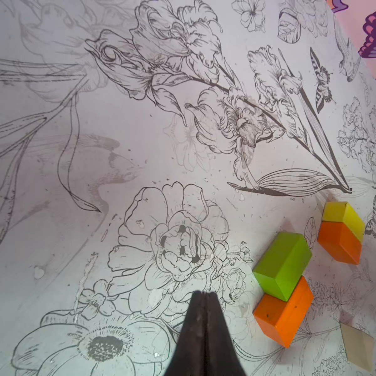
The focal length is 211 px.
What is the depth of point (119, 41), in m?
0.167
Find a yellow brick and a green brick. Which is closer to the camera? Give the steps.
Yellow brick: pixel (343, 215), depth ≈ 28.4 cm
Green brick: pixel (282, 263), depth ≈ 21.1 cm
Comparison: 21.1 < 28.4
Closer: green brick
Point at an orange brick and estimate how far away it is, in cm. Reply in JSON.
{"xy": [283, 312], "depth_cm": 20.3}
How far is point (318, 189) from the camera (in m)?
0.309
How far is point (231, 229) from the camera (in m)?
0.214
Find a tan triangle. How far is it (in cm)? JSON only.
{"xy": [357, 345], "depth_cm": 29.4}
